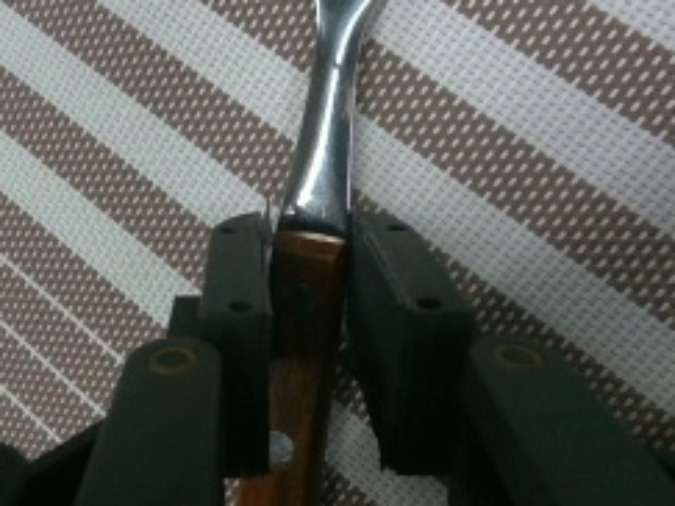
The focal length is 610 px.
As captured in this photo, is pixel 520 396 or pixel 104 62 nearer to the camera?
pixel 520 396

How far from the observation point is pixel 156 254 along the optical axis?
0.119 metres

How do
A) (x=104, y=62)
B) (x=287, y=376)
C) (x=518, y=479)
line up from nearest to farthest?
(x=518, y=479)
(x=287, y=376)
(x=104, y=62)

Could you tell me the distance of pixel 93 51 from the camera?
0.117m

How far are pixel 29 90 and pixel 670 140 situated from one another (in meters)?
0.121

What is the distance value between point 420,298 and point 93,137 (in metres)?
0.080

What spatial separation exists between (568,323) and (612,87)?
0.130 ft

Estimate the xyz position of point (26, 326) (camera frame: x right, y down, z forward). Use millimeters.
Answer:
(-68, 16, 126)

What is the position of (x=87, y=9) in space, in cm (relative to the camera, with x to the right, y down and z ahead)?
(-5.1, -5.0, 11.6)

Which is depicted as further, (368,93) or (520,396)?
(368,93)

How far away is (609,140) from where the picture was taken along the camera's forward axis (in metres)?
0.104

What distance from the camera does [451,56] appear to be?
106 mm

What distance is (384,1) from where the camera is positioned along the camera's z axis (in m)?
0.101

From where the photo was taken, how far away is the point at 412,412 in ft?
0.252

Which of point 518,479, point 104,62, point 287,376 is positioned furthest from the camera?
point 104,62

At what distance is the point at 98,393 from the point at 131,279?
0.026 m

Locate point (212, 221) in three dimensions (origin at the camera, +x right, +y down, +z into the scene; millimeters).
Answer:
(-25, -6, 116)

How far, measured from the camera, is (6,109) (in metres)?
0.121

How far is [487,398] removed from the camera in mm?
66

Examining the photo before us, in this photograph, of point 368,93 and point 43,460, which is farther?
point 368,93

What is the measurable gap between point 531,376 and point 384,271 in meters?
0.022

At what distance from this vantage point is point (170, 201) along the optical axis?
117 millimetres
